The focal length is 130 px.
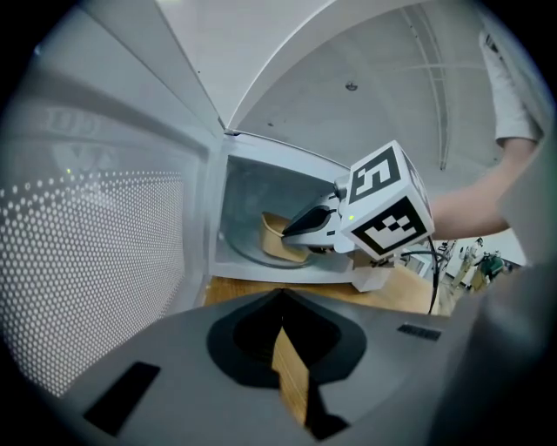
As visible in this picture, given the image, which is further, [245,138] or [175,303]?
[245,138]

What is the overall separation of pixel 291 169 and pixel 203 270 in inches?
7.62

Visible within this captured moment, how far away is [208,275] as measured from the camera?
0.191 m

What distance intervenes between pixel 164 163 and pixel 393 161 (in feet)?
0.533

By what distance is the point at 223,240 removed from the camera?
0.852 feet

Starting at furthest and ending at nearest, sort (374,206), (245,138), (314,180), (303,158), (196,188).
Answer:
(314,180)
(303,158)
(245,138)
(196,188)
(374,206)

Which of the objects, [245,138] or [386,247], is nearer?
[386,247]

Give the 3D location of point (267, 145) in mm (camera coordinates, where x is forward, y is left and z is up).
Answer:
(161, 14, 105)

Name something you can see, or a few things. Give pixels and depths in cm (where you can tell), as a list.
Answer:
- perforated door (97, 252)
- tan food container (277, 234): 22.0 cm

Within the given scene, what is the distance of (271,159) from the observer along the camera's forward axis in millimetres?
170

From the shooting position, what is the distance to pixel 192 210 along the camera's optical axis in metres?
0.122

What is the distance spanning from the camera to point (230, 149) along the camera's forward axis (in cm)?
15.3

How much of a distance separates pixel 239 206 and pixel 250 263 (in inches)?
9.61

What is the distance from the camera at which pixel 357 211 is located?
0.311ft

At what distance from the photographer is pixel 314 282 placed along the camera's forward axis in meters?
0.263

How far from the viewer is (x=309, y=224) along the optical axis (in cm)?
20.7

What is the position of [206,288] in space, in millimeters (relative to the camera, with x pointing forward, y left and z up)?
(185, 116, -107)

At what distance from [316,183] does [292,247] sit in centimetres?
12.6
